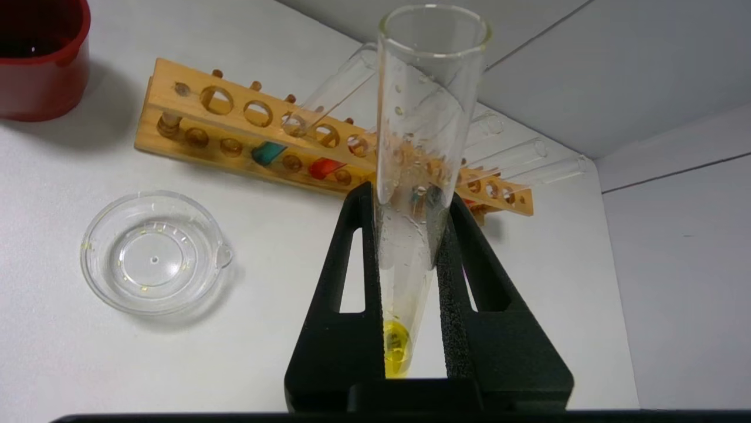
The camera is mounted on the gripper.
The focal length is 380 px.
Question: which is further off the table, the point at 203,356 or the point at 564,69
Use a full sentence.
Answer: The one that's higher is the point at 564,69.

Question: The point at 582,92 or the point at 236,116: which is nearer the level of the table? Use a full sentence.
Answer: Of the point at 582,92 and the point at 236,116, the point at 236,116 is lower.

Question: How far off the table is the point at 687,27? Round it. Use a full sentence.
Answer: The point at 687,27 is 25 centimetres above the table.

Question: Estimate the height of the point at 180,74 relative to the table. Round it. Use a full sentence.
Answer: Measured up from the table, the point at 180,74 is at 9 centimetres.

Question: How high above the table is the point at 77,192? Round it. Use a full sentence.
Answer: Measured up from the table, the point at 77,192 is at 0 centimetres.

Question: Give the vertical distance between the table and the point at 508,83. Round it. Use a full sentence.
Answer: Measured up from the table, the point at 508,83 is at 6 centimetres.

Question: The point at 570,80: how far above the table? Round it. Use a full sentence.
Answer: The point at 570,80 is 11 centimetres above the table.

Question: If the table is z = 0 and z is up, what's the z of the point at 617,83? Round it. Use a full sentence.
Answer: Relative to the table, the height of the point at 617,83 is 15 centimetres.

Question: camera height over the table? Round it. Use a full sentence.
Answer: The lens's height over the table is 35 centimetres.

